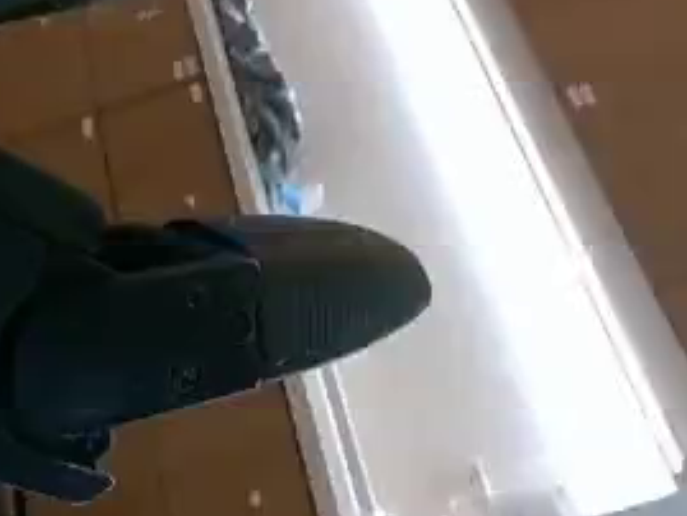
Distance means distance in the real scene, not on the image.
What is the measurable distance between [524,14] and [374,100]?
49.9cm

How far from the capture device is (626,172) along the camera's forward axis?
6.886 feet

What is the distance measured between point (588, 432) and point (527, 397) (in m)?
0.144

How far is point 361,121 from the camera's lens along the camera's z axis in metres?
2.631

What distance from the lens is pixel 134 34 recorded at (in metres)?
2.435

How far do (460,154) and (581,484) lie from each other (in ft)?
2.770

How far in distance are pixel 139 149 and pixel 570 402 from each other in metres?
1.099

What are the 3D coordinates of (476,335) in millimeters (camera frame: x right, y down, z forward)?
(294, 170, 2288)

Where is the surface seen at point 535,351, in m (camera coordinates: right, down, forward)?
(0.416, 0.200, 2.250)

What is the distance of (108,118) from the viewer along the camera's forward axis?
2317 mm

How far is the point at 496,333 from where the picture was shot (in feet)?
7.488

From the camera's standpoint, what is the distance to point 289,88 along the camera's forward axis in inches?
106.58

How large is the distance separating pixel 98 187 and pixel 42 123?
0.247m

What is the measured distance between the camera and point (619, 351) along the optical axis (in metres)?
1.984

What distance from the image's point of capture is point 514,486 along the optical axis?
2137mm

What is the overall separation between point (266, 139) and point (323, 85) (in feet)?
0.810

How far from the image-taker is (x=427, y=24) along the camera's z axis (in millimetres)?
2732

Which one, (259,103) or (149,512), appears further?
(259,103)

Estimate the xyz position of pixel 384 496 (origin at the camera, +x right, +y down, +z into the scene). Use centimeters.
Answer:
(8.2, 49.7, 216.3)
